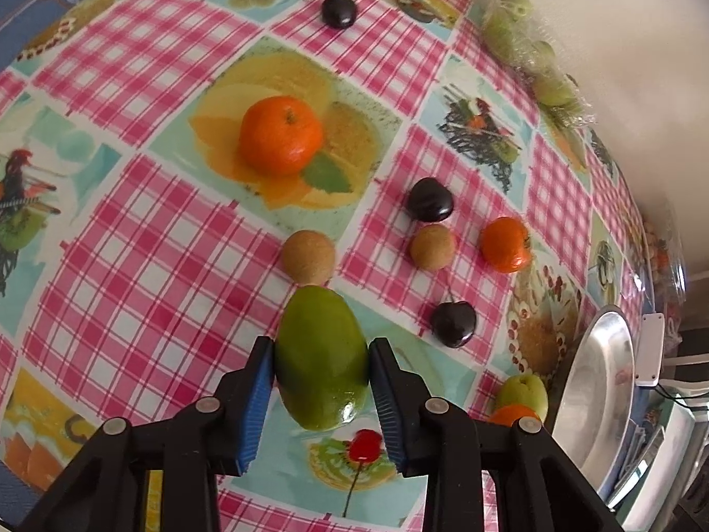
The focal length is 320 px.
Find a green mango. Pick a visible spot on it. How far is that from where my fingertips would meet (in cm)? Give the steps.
Where the fingertips would meet: pixel (317, 344), depth ~ 13.1 cm
Green mango: pixel (322, 358), depth ~ 10.5 cm
Forward = object depth - fingertip depth = 10.5 - 13.1 = -2.6 cm
Right of the fingertips ~ 0.2 cm
Down from the fingertips ~ -0.2 cm
Distance = sqrt(forward**2 + right**2 + down**2) = sqrt((-2.6)**2 + 0.2**2 + (-0.2)**2) = 2.6 cm
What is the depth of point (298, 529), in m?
0.127
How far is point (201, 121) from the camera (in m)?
0.154
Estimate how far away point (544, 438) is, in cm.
5.7
